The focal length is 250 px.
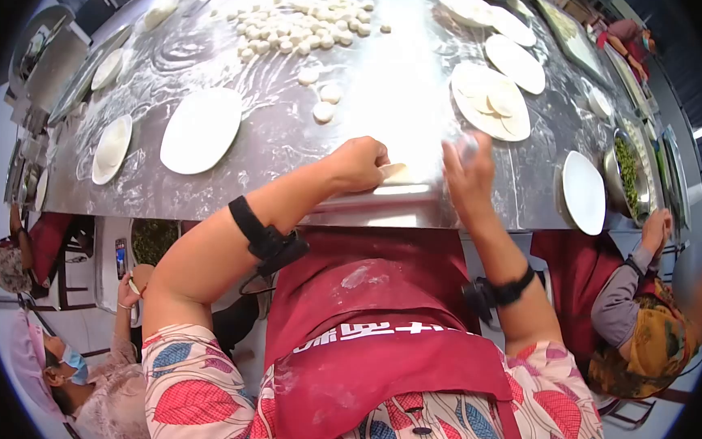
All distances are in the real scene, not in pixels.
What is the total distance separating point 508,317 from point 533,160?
319 millimetres

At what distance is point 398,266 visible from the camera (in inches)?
17.52

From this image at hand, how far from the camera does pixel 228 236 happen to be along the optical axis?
21.2 centimetres

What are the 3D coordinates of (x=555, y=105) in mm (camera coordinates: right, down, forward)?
(527, -296, 422)

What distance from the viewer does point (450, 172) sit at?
0.976 ft

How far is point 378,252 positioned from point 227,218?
273 mm

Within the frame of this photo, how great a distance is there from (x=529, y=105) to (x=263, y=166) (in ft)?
1.915

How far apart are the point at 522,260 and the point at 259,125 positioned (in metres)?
0.471

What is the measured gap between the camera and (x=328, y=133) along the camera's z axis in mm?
391

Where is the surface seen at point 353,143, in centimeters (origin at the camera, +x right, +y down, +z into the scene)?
(0.3, -9.0, 28.6)

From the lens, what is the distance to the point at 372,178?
296 mm

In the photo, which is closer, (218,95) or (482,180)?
(482,180)

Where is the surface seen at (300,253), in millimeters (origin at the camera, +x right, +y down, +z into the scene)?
(-63, 42, 301)

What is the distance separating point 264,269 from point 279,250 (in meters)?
0.039

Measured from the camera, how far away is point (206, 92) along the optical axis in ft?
1.274

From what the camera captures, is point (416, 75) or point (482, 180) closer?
point (482, 180)

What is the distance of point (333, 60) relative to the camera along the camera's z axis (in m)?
0.416

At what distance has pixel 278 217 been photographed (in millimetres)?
241

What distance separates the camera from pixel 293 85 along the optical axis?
404mm

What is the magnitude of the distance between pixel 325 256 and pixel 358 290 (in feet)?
0.310
